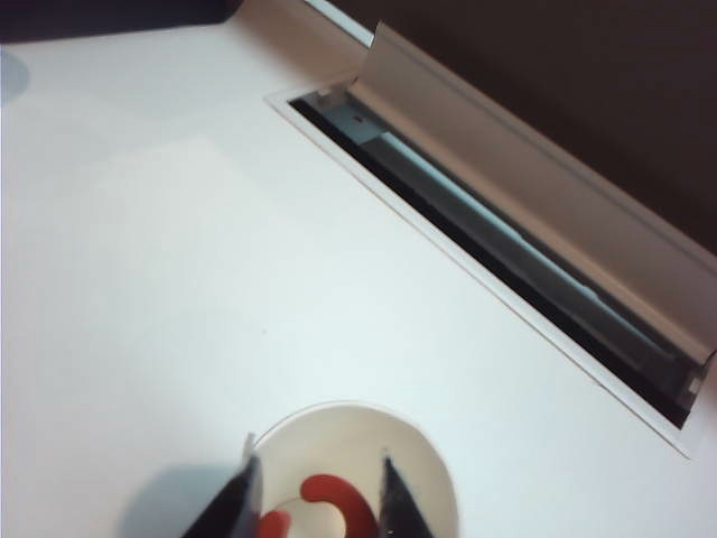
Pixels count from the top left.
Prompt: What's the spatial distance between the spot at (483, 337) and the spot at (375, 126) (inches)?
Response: Approximately 8.5 in.

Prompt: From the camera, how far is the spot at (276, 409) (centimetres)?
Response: Approximately 26.0 cm.

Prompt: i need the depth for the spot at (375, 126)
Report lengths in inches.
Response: Approximately 17.5 in.

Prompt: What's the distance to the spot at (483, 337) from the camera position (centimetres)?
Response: Approximately 32.4 cm.

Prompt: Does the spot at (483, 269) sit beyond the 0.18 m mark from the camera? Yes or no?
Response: Yes.

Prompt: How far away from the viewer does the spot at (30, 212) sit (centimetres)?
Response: Approximately 29.7 cm.

